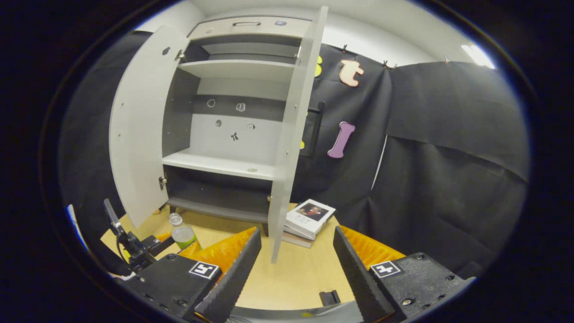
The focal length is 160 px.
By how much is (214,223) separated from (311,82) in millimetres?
806

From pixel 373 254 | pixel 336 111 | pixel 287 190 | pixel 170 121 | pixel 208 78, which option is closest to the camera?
pixel 373 254

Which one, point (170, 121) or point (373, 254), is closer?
point (373, 254)

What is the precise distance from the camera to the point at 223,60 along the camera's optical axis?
0.443 metres

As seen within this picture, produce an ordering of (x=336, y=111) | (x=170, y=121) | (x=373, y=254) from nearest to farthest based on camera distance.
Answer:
(x=373, y=254) → (x=170, y=121) → (x=336, y=111)

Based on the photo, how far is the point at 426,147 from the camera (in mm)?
672

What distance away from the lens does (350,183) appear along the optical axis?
115.6 centimetres

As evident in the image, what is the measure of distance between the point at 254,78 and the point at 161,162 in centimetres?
60.2

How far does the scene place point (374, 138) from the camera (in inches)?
41.02

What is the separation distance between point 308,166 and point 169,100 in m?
0.965

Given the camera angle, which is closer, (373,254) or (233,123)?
(373,254)

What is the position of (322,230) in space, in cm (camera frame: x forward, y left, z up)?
(77.9, -19.3, -43.3)

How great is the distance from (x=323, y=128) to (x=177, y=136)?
885 millimetres

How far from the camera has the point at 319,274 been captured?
1.576 ft

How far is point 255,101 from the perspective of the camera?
0.710 meters

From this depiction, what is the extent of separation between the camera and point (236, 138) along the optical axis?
29.90 inches

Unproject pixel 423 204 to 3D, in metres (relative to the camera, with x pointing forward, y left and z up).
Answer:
(0.652, -0.823, -0.281)

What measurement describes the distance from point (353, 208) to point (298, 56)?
1287 millimetres

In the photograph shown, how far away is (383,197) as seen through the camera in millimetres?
1006

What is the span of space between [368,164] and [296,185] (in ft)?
1.934

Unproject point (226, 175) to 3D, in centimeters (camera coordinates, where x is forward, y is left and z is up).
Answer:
(86.1, 35.3, -8.9)
